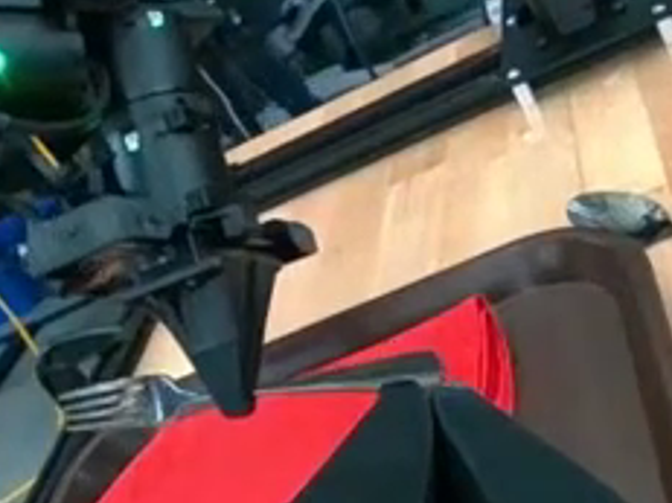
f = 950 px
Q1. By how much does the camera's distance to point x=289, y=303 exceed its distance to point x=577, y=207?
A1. 12.8 cm

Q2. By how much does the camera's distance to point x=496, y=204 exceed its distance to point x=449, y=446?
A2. 51.1 cm

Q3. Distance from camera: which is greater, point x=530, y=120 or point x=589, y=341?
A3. Point x=530, y=120

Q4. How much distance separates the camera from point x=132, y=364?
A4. 67.7 cm

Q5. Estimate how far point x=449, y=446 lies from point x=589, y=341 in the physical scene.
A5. 37.2 cm

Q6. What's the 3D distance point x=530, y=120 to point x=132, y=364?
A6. 33.4 cm

